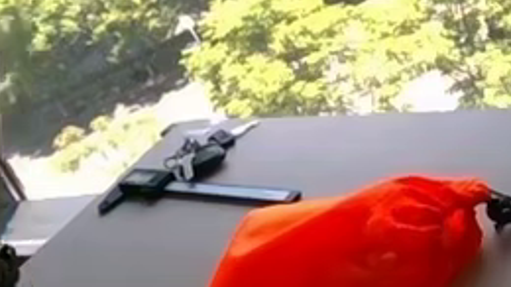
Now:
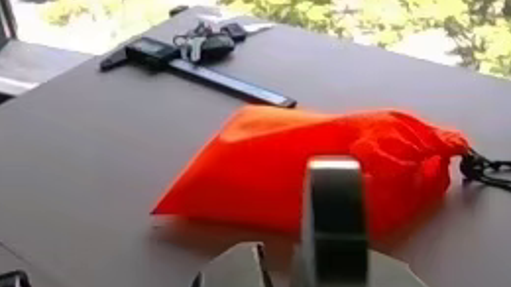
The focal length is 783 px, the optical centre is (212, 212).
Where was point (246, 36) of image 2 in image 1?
[235, 139]
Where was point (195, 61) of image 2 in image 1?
[190, 179]
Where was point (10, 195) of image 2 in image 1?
out of view
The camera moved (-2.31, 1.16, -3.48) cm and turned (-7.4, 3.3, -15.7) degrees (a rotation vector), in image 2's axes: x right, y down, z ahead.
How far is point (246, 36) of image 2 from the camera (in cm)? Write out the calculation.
Match in image 1: (235, 139)
Lens distortion: small
Without the rotation = (235, 139) rotated by (7.4, -3.3, 15.7) degrees = (224, 40)
Shift in x = 224 - 246 = -22 px
Pixels from centre = 224 - 212 = 12 px
Depth = (focal length * move right - pixels from centre * move ahead) / shift = (783 * (-2.31) - 12 * (-3.48)) / (-22) = (-1808.73 - (-41.76)) / (-22) = -1766.97 / (-22) = 80.3 cm
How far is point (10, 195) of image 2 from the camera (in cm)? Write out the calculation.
Match in image 1: out of view, so can't triangulate
Depth ~ 63.8 cm
